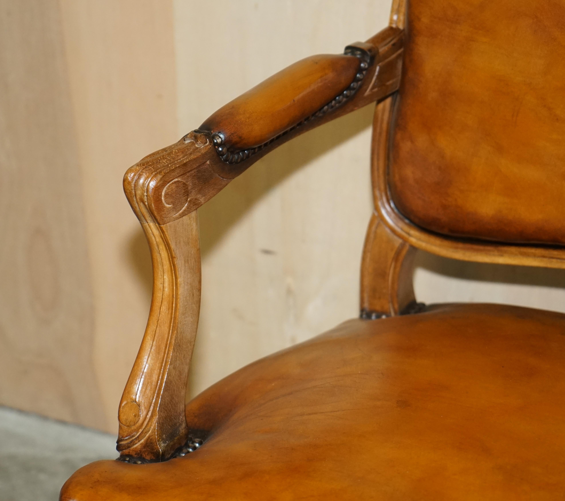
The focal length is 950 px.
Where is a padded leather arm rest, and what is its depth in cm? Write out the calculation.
Position in the image: (199, 183)
Edge pixels: (117, 447), (389, 27)
Size in pixels = sqrt((389 - 117)**2 + (447 - 27)**2) = 500 px
Real size ~ 44.0 cm
Distance = focal length * real size / size in pixels = 950 * 44.0 / 500 = 83.6 cm
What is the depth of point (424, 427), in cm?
77.6
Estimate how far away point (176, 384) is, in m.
0.843
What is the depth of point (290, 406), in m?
0.840
